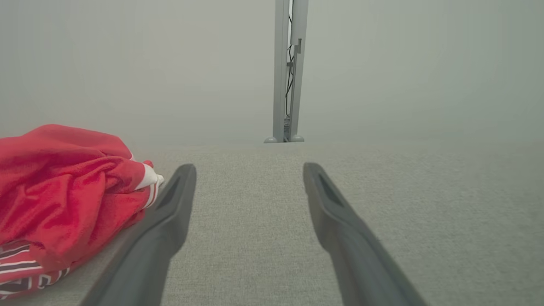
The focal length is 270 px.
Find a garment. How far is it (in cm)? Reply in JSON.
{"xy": [24, 205], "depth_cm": 20.6}
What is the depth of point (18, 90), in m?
0.663
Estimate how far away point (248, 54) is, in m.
0.656
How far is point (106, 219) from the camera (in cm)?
23.7
